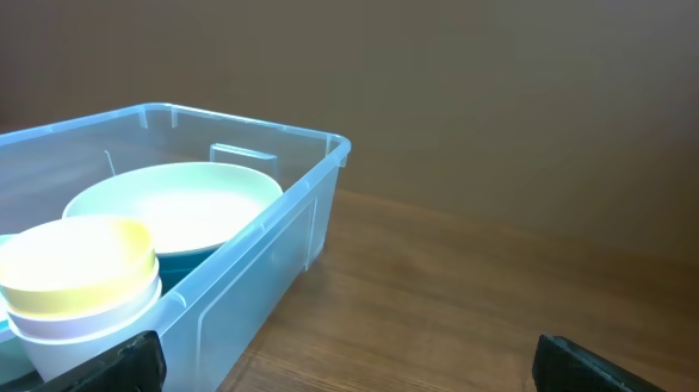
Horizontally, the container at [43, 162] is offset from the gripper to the left.
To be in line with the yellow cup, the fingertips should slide 15 centimetres left.
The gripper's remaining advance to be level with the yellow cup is 10 centimetres.
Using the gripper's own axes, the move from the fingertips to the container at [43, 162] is 30 centimetres left, 4 centimetres down and 27 centimetres forward.
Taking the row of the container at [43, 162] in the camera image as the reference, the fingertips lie below it.
